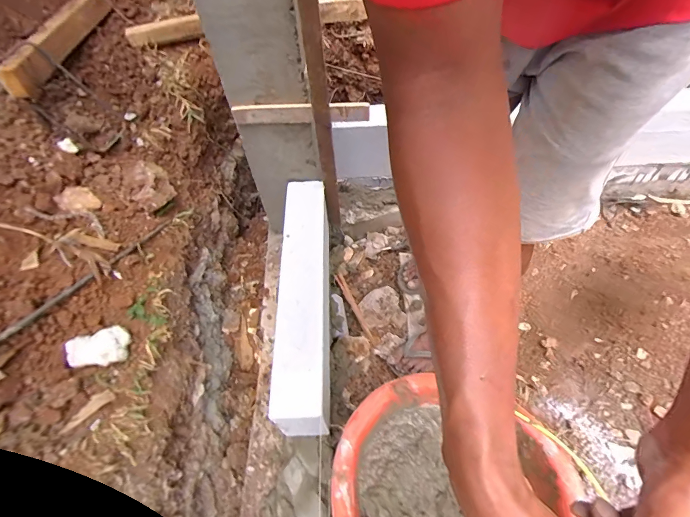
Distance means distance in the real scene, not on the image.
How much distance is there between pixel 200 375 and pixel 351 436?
1.808 ft

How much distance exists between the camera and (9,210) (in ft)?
2.50

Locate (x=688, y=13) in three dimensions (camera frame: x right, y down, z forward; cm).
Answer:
(34.0, -24.3, 36.2)

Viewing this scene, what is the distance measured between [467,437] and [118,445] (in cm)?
69.7

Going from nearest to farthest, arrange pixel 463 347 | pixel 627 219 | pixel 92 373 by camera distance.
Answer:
pixel 463 347, pixel 92 373, pixel 627 219

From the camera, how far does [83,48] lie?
987 mm

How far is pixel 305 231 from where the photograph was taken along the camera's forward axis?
87.6cm

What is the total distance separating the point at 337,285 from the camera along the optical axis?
1152mm

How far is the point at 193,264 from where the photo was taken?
1012 millimetres

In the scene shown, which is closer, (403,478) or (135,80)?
(403,478)

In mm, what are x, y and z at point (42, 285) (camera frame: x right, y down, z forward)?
(-599, 54, 723)

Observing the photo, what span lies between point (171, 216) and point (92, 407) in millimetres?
455

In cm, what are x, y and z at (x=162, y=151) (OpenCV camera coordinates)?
(-51.4, -30.2, 102.8)

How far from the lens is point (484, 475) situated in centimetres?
21.1

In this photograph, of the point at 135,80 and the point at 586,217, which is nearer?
the point at 586,217

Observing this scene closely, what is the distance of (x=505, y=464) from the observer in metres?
0.21

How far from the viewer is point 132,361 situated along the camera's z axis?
0.72 meters

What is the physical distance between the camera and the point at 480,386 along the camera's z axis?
220 millimetres

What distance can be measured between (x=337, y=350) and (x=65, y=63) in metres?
1.00

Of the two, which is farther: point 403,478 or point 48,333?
point 48,333

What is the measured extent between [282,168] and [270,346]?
470 millimetres

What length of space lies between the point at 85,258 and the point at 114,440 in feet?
1.18

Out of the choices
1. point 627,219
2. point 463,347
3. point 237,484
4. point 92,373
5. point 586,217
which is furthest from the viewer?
point 627,219
